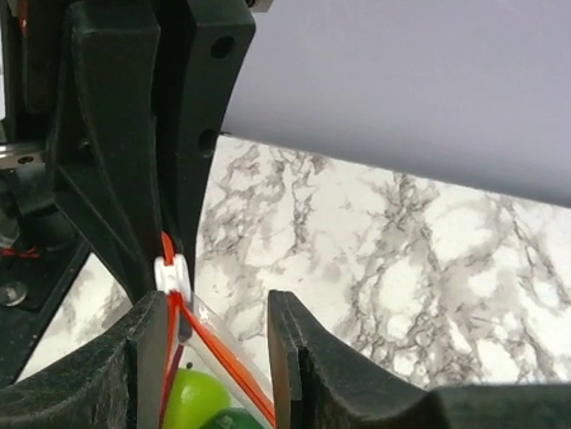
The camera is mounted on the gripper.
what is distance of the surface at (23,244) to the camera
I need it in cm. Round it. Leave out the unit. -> 53
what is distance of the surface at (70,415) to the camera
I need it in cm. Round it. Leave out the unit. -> 6
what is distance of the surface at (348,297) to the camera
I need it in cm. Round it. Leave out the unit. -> 55
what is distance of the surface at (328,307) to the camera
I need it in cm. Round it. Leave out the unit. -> 54
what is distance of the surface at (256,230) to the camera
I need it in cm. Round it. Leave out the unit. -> 61
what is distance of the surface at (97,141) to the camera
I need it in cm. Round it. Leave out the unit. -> 14
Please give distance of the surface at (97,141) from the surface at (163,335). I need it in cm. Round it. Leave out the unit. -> 6
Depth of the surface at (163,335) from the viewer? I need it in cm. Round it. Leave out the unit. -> 13
